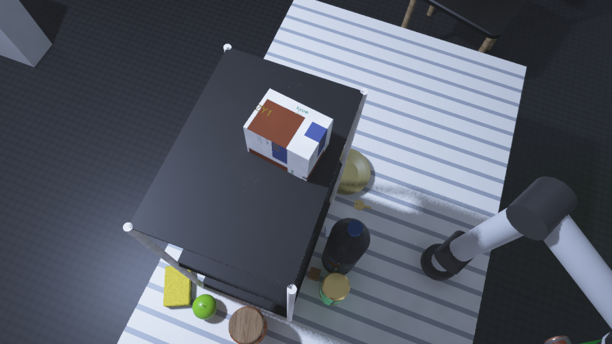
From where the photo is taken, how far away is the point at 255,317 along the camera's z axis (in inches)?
36.92

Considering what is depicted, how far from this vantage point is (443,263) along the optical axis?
1.007m

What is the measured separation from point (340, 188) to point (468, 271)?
16.10 inches

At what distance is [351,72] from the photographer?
4.481 ft

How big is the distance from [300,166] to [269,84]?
0.175 metres

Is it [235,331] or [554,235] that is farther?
[235,331]

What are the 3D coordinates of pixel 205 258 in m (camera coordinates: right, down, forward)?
(-0.199, 0.171, 0.836)

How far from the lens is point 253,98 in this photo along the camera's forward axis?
26.30 inches

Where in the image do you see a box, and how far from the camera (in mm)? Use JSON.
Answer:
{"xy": [287, 134], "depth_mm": 560}

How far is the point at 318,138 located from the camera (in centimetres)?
56.0

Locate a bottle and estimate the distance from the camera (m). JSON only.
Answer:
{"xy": [345, 245], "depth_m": 0.875}

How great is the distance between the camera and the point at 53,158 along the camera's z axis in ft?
6.451

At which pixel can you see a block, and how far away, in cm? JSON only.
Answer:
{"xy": [314, 274], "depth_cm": 108.0}

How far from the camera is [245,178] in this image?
614mm

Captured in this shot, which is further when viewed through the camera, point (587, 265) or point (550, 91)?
point (550, 91)

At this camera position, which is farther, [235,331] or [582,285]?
[235,331]

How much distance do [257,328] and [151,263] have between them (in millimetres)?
1028

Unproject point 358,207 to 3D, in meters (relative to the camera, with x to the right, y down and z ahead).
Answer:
(0.147, 0.099, 1.182)

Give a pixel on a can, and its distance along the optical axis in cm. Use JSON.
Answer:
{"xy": [334, 288], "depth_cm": 97.6}

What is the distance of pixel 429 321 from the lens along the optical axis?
107.2 centimetres

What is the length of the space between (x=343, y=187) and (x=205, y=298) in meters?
0.473
